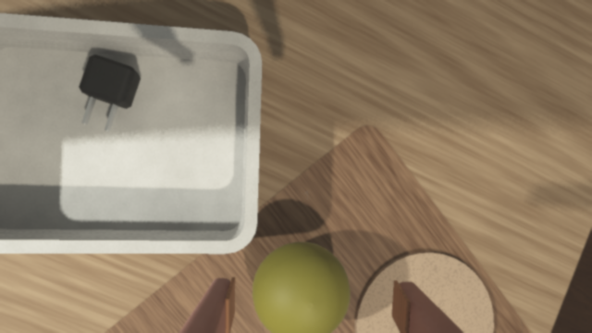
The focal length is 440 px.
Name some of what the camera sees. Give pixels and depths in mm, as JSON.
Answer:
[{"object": "ball", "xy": [301, 289], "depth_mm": 232}, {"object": "plug", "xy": [108, 85], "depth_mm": 244}, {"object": "tray", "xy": [148, 147], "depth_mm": 270}, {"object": "coaster", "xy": [437, 283], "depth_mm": 298}]

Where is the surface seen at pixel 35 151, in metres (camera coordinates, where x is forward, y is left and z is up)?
(0.260, 0.153, 0.009)

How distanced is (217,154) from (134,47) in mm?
78

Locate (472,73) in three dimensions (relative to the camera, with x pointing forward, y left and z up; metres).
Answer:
(0.309, -0.123, 0.065)

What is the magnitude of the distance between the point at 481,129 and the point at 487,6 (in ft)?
0.29

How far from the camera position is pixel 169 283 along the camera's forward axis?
0.28 metres

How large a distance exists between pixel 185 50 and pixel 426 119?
16.4 centimetres

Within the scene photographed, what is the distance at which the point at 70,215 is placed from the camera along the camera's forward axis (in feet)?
0.86

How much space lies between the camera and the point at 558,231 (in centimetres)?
31.8

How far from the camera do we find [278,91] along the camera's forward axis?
287 mm

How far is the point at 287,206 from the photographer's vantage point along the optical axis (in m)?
0.29

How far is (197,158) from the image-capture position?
0.902ft

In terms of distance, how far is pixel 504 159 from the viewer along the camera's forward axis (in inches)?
12.29

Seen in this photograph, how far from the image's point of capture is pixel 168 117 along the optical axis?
27.3cm

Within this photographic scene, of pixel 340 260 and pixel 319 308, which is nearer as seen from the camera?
pixel 319 308

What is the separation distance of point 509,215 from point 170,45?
250 millimetres

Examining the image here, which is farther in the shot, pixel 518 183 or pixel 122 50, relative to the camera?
pixel 518 183

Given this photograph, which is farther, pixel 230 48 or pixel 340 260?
pixel 340 260
